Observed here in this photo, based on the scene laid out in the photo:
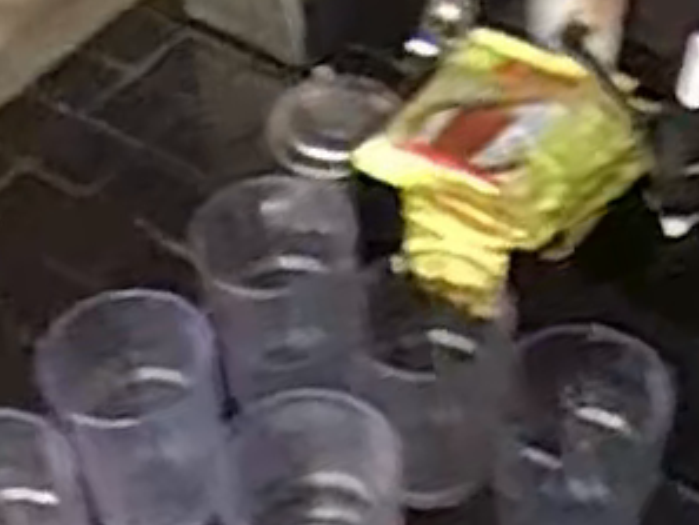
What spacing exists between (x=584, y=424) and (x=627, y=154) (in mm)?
158

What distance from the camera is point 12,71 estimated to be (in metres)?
1.15

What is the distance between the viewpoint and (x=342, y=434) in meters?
0.77

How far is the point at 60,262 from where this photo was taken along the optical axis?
3.284 ft

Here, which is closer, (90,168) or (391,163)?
(391,163)

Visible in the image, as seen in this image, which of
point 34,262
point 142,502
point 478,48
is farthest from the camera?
point 34,262

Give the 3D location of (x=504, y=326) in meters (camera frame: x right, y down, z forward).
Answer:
(0.075, 0.031, 0.783)

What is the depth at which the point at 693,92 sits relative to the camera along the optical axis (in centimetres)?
69.7

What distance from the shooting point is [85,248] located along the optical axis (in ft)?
3.31

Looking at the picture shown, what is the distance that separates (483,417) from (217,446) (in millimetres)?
132

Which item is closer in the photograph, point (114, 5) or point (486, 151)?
point (486, 151)

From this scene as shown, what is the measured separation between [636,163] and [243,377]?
231mm

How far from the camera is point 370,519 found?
2.481ft

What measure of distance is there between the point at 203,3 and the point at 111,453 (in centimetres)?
42.3

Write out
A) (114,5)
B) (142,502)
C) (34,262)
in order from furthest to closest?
(114,5)
(34,262)
(142,502)

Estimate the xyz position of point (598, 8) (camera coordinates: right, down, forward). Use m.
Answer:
(0.126, -0.128, 0.827)

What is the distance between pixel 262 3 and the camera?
1028 millimetres

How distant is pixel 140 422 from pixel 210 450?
0.120 ft

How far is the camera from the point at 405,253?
82.3cm

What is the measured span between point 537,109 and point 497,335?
12.7 centimetres

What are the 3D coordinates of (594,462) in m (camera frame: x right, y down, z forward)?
(0.115, 0.094, 0.759)

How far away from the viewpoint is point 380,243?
83.6 cm

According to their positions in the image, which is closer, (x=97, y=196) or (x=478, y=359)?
(x=478, y=359)
